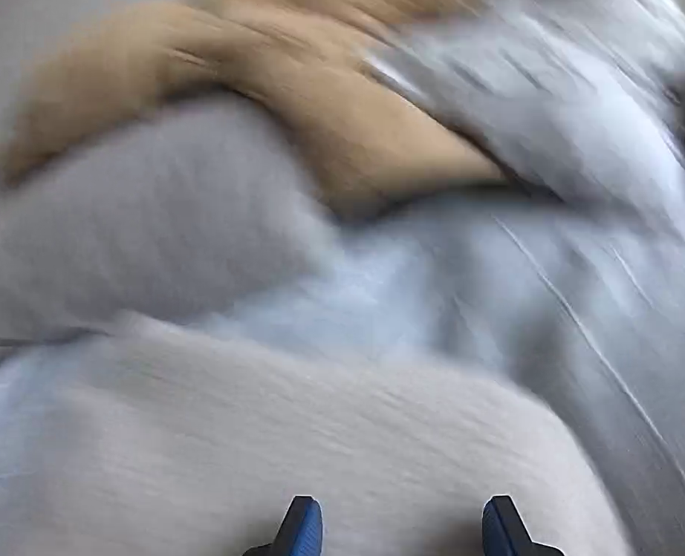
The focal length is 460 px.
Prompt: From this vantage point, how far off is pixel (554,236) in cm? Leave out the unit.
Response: 40.8

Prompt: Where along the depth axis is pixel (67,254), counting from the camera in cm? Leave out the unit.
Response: 45.9

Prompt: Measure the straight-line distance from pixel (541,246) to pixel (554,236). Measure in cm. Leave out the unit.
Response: 2.3

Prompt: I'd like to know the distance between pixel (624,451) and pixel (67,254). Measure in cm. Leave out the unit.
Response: 54.6

